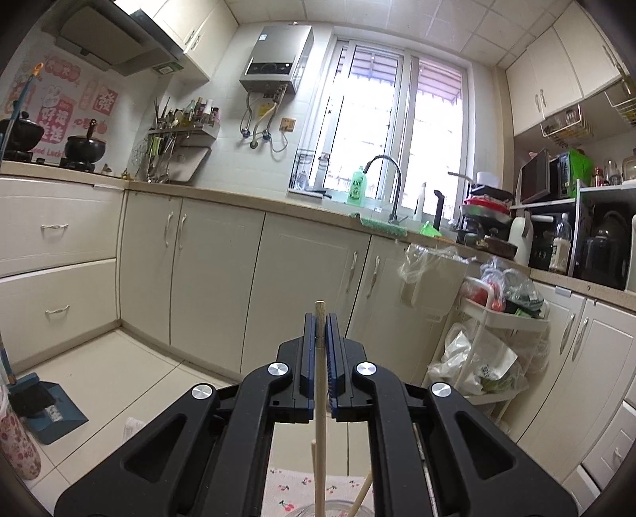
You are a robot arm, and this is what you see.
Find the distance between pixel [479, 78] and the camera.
Approximately 1.155 m
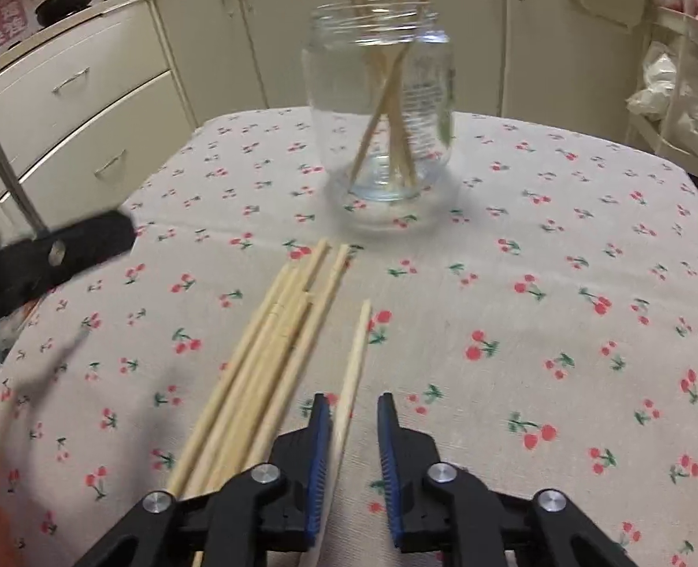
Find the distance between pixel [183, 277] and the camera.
Approximately 0.193 m
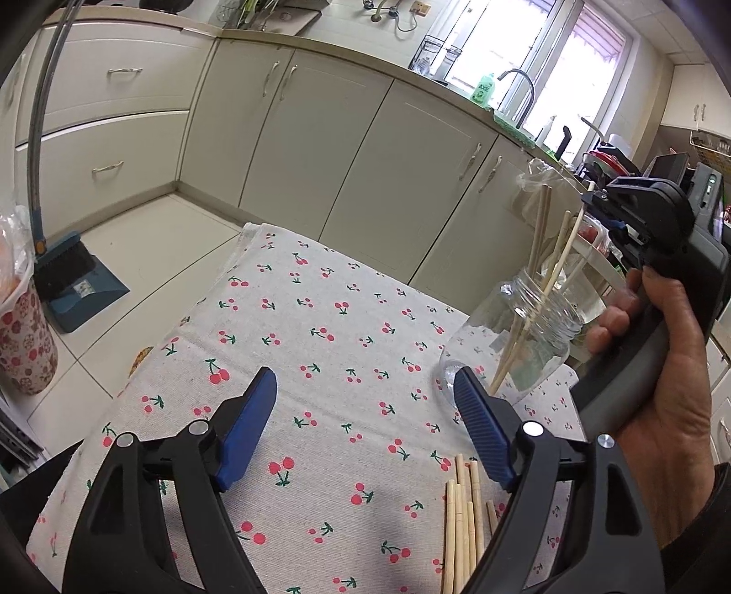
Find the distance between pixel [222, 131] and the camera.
Approximately 0.871 m
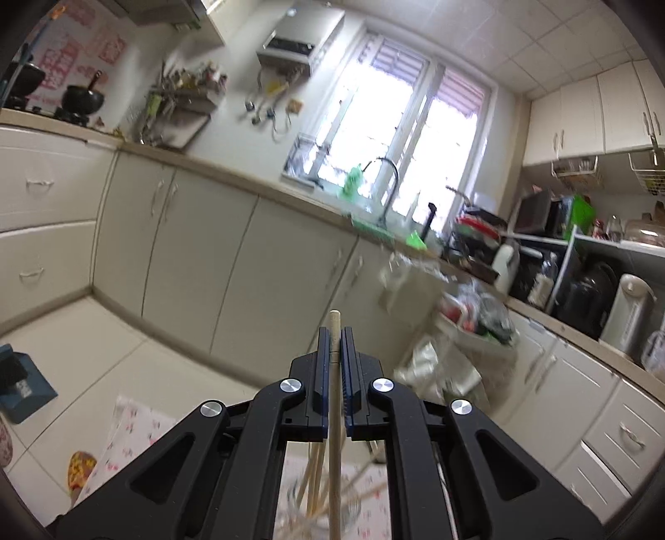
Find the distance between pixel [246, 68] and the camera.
Approximately 1.181 m
